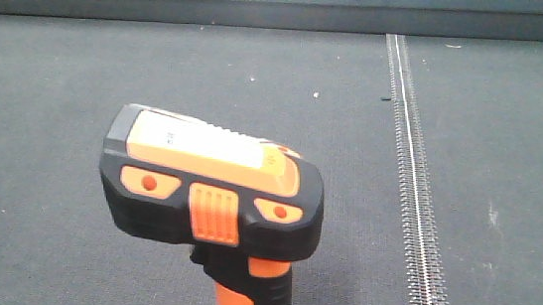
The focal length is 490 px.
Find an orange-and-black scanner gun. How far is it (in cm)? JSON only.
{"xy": [237, 196], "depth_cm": 21.4}
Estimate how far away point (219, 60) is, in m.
0.692
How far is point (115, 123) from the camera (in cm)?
21.4
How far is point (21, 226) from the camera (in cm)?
43.9
